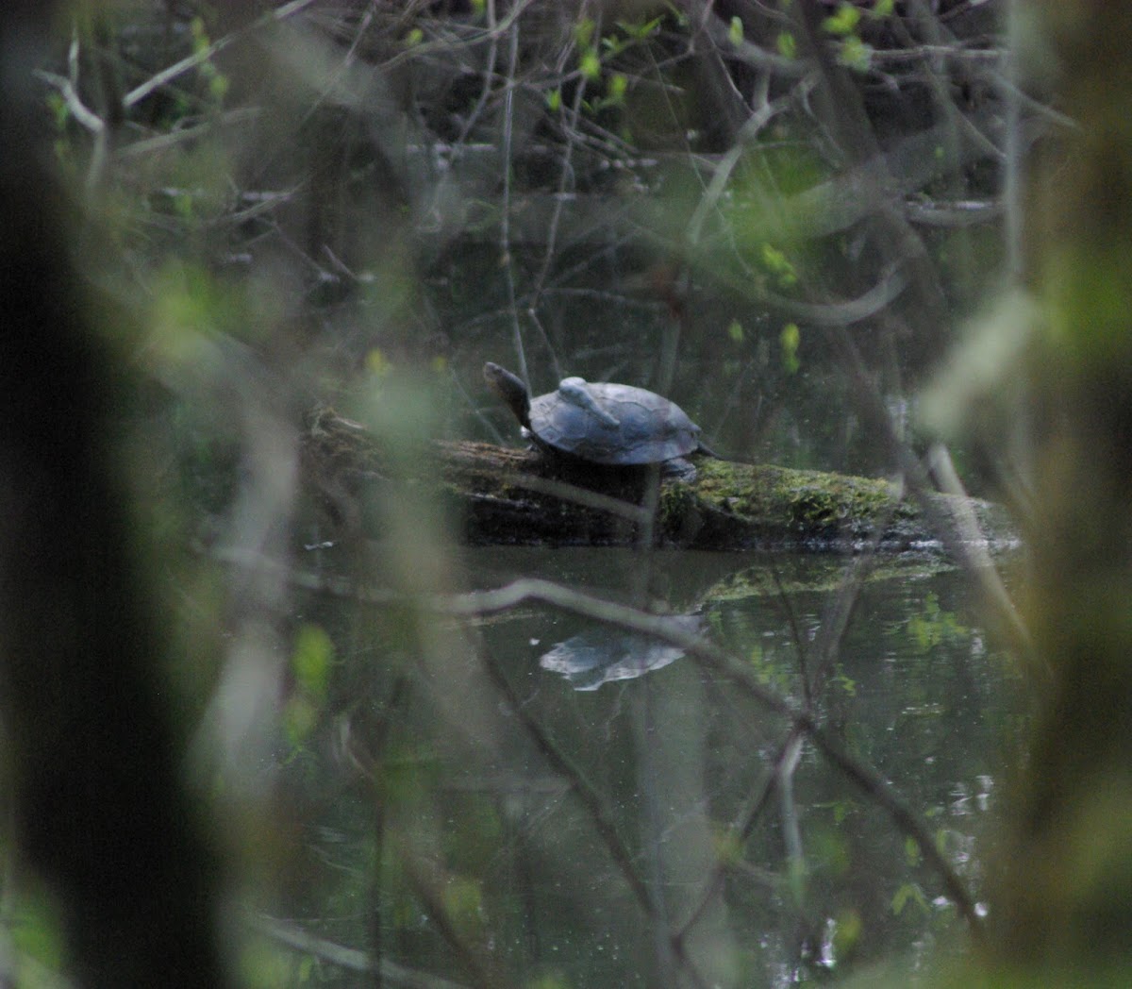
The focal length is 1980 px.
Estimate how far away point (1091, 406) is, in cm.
86.6
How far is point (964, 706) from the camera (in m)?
1.83
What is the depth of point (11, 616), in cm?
95.8
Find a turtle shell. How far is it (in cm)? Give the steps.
Location: (611, 424)
Endpoints: (531, 412), (698, 435)
Apparent span = √((698 − 531)² + (435 − 412)²) = 169 px
Physical span ≈ 21.9 cm
Depth = focal length × physical span / apparent span = 1980 × 21.9 / 169 = 256.6 cm
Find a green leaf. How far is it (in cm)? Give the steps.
Location: (312, 661)
Endpoints: (311, 625), (313, 699)
Apparent span = √((313 − 311)² + (699 − 625)²) = 74 px
Physical span ≈ 4.1 cm
Depth = focal length × physical span / apparent span = 1980 × 4.1 / 74 = 109.7 cm
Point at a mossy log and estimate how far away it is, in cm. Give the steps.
Location: (621, 495)
Endpoints: (304, 473), (1006, 529)
Apparent span = √((1006 − 304)² + (529 − 473)²) = 704 px
Physical span ≈ 84.8 cm
Depth = focal length × physical span / apparent span = 1980 × 84.8 / 704 = 238.5 cm
